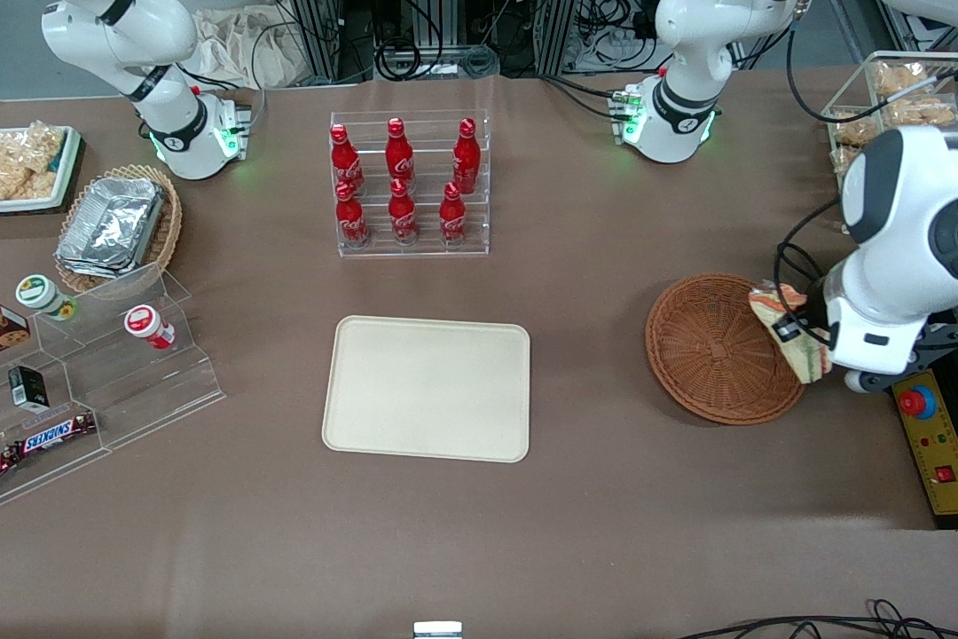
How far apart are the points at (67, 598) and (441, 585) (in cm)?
63.1
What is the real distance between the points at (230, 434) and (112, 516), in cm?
24.1
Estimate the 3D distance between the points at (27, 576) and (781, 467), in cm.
131.6
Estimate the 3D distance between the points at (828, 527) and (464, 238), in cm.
81.8
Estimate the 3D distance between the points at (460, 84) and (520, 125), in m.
0.176
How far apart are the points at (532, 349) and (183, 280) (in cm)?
72.5
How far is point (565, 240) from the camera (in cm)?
119.0
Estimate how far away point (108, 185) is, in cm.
121.9
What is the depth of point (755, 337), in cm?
107.8
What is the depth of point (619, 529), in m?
0.981
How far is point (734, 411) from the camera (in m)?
1.005
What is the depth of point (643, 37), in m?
2.186
